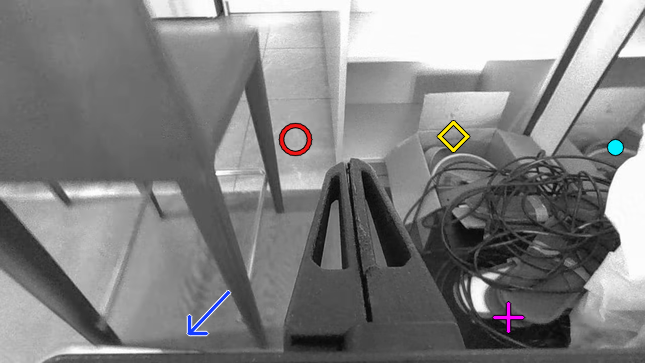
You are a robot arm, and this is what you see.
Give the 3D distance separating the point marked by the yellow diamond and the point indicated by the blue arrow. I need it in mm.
Around 893 millimetres
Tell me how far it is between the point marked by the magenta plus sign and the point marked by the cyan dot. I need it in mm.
Around 741 millimetres
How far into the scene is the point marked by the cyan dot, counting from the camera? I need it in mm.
Around 906 millimetres
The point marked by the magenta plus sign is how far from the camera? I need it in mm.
Around 493 millimetres
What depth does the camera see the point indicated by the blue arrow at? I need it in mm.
Around 776 millimetres
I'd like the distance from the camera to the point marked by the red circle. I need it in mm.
Around 1304 millimetres
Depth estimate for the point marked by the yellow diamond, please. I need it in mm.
Around 968 millimetres
